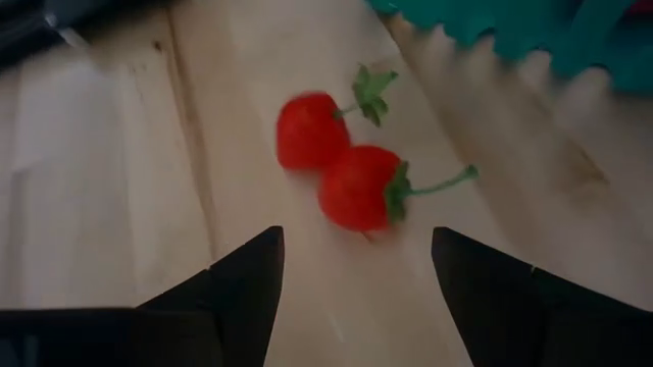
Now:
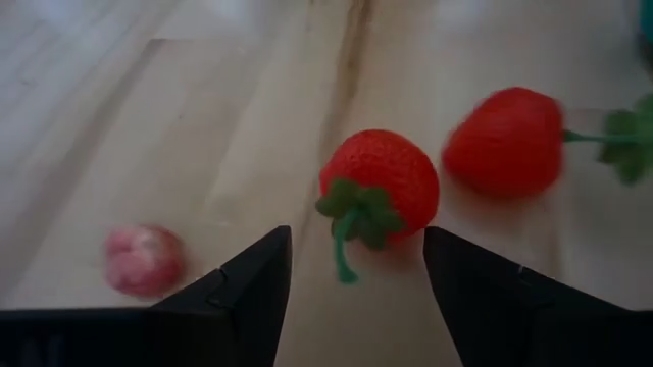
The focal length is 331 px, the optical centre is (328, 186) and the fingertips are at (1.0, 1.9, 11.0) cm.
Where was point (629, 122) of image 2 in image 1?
[361, 91]
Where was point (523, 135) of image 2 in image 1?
[308, 130]
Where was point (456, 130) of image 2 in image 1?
[276, 142]
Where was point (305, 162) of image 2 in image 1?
[194, 209]
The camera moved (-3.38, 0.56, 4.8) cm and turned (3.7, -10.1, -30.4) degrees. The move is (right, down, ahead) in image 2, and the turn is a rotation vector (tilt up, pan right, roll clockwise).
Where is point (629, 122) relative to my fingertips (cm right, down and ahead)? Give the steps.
Same point in image 1: (361, 91)
Lens distortion: small
Corrected for the turn = (361, 91) rotated by (-3.7, 10.1, 30.4) degrees = (458, 155)
Parallax in x = 458 − 629 = -171 px
Pixels from centre = 458 − 328 = 130 px
Depth = (focal length × move right − pixels from centre × move ahead) / parallax = (331 × (-3.38) − 130 × 4.8) / (-171) = (-1118.78 − 624) / (-171) = -1742.78 / (-171) = 10.2 cm
Right of the camera = (x − centre x) × depth / focal length = (629 − 328) × 10.2 / 331 = 9.3 cm
Down from the camera = (y − centre y) × depth / focal length = (122 − 186) × 10.2 / 331 = -2.0 cm
From the fingertips = (right, down, depth) − fingertips = (9.3, -2.0, 10.2) − (1.0, 1.9, 11.0) = (8.3, -3.9, -0.8) cm
Is that point where the fingertips would close? no
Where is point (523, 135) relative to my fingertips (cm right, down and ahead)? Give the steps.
Same point in image 1: (308, 130)
Lens distortion: small
Corrected for the turn = (308, 130) rotated by (-3.7, 10.1, 30.4) degrees = (390, 163)
Parallax in x = 390 − 523 = -133 px
Pixels from centre = 390 − 328 = 62 px
Depth = (focal length × move right − pixels from centre × move ahead) / parallax = (331 × (-3.38) − 62 × 4.8) / (-133) = (-1118.78 − 297.6) / (-133) = -1416.38 / (-133) = 10.6 cm
Right of the camera = (x − centre x) × depth / focal length = (523 − 328) × 10.6 / 331 = 6.2 cm
Down from the camera = (y − centre y) × depth / focal length = (135 − 186) × 10.6 / 331 = -1.6 cm
From the fingertips = (right, down, depth) − fingertips = (6.2, -1.6, 10.6) − (1.0, 1.9, 11.0) = (5.2, -3.5, -0.4) cm
Is that point where the fingertips would close? no
